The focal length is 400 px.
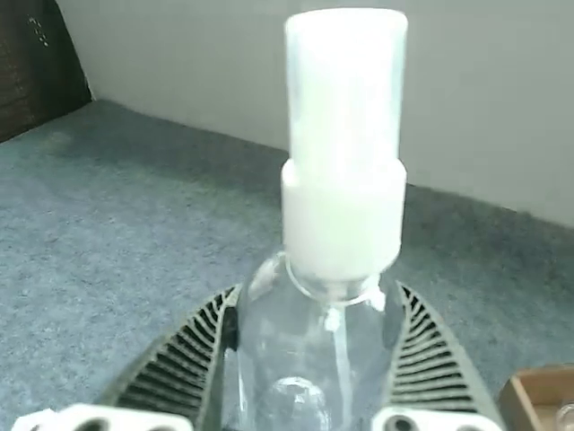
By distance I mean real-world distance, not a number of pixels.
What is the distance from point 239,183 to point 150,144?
0.581ft

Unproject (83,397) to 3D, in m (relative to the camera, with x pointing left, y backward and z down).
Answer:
(0.159, -0.301, 0.135)

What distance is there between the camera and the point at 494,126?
0.408 metres

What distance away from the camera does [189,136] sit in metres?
0.605

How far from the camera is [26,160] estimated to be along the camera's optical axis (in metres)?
0.570

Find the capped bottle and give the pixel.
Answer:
(315, 360)

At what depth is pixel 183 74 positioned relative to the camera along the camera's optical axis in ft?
1.912

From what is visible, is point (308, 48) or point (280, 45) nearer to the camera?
point (308, 48)

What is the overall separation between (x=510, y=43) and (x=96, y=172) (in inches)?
19.64

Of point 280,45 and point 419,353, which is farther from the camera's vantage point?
point 280,45

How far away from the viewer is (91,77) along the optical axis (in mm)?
695

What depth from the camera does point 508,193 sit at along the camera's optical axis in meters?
0.440

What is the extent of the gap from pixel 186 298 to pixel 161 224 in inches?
4.55

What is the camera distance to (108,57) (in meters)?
0.644

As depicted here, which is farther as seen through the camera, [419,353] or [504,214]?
[504,214]

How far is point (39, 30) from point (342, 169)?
73.2 centimetres

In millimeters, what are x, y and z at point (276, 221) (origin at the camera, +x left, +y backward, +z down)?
(23, -449, 6)

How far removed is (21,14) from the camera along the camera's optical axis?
597 mm
